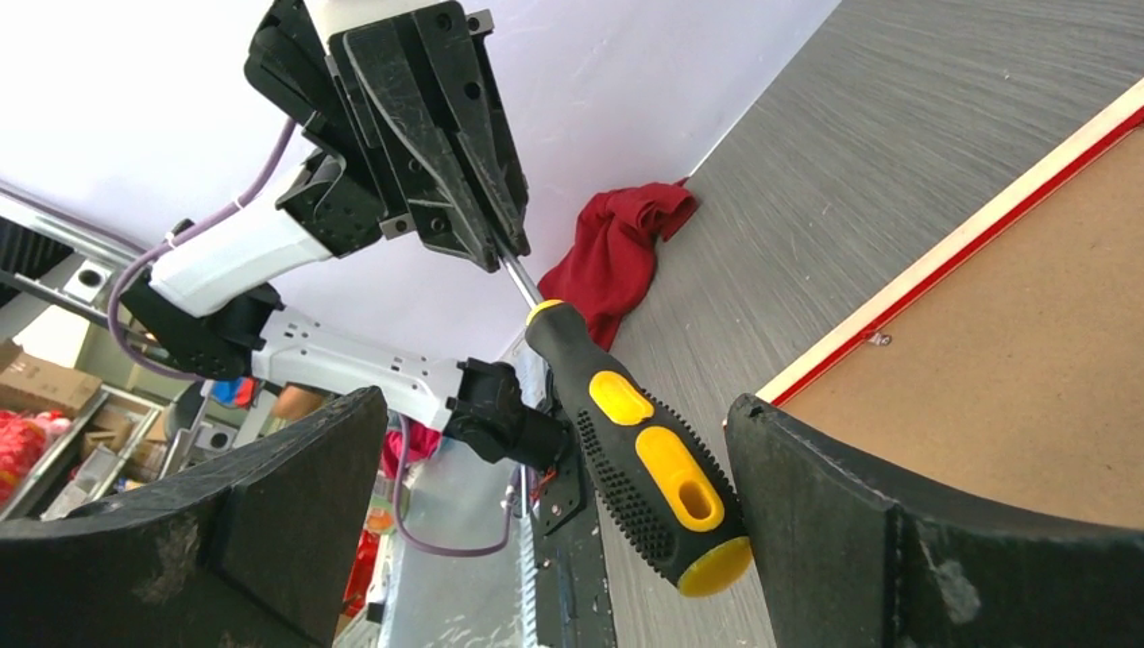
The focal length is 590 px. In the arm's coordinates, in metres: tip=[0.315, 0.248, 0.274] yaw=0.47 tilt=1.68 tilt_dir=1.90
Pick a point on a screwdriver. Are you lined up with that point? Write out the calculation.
Screwdriver: pixel (661, 482)
Going straight down, the gripper lands at: (580, 417)
Error right in the picture ~ 0.016 m
Error up in the picture ~ -0.024 m
Picture right, in the arm's axes = (cos(yaw), sin(yaw)) = (cos(0.47), sin(0.47)) = (0.892, 0.453)
Picture up, in the arm's axes = (-sin(yaw), cos(yaw)) = (-0.453, 0.892)
Move = error right * picture right + error up * picture up = 0.016 * (0.892, 0.453) + (-0.024) * (-0.453, 0.892) = (0.025, -0.014) m
Target = tip + move = (0.315, 0.248) + (0.025, -0.014) = (0.340, 0.234) m
Distance to move = sqrt(0.025**2 + (-0.014)**2) = 0.029 m
Lined up (within 0.02 m)? 0.029 >= 0.02, so no
